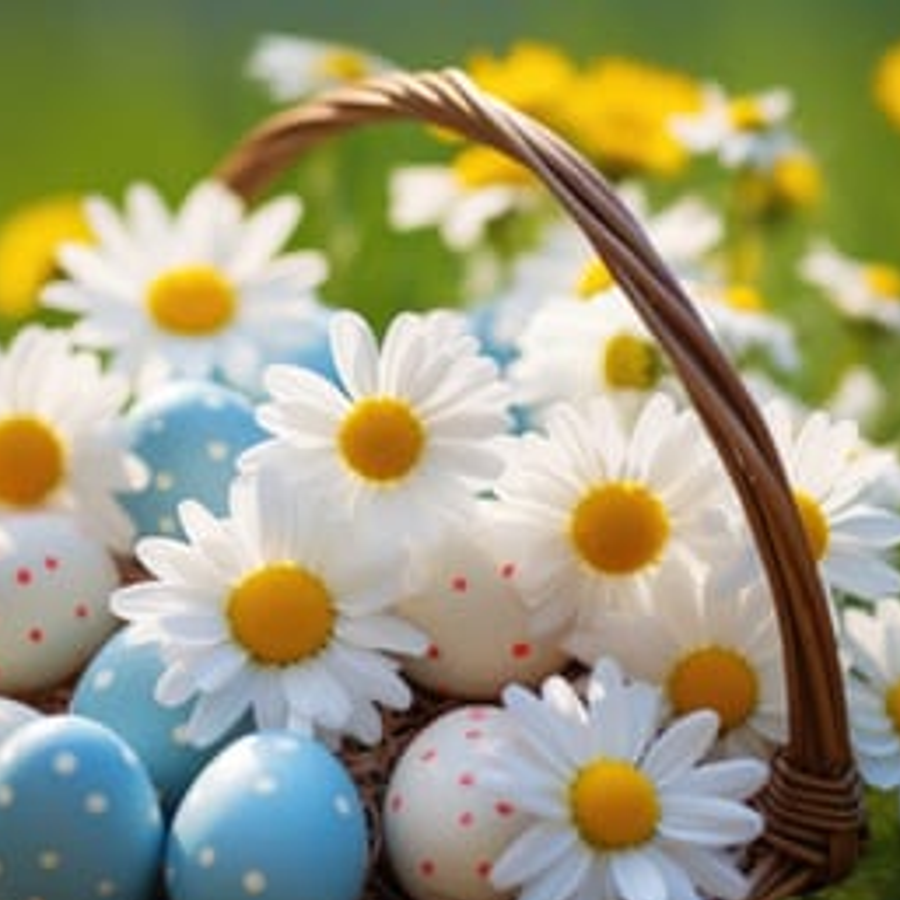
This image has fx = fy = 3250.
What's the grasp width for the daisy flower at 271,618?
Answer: 6.9 cm.
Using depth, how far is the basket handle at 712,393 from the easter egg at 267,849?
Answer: 14.1 cm.
